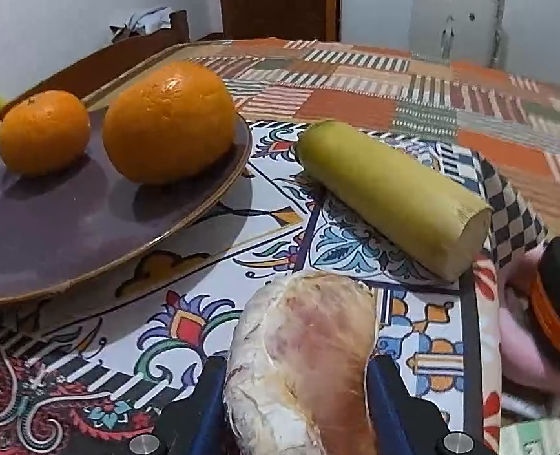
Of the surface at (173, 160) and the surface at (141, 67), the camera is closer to the surface at (173, 160).
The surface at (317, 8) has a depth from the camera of 2386 mm.
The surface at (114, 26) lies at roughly 1740 mm from the camera.
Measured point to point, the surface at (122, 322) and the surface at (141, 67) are 1162 mm apart.
